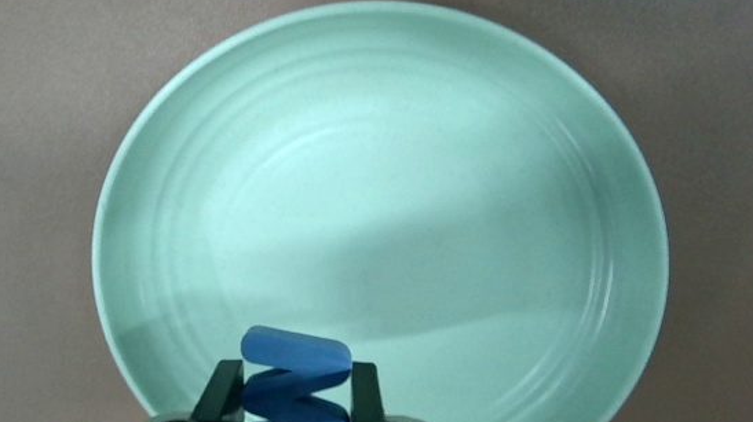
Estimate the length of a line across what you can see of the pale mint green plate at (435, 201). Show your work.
Physical size ≈ 19.0 cm
Edges: (105, 184), (668, 262)
Size in pixels = √((668 - 105)² + (262 - 184)²) = 568 px
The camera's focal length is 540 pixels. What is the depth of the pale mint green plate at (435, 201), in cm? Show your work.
Depth = focal length · physical size / size in pixels = 540 · 19.0 / 568 = 18.1 cm
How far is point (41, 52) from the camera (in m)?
0.197
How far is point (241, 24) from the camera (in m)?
0.189
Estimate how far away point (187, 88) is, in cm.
17.4
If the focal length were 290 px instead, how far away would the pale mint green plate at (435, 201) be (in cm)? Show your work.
Depth = focal length · physical size / size in pixels = 290 · 19.0 / 568 = 9.7 cm
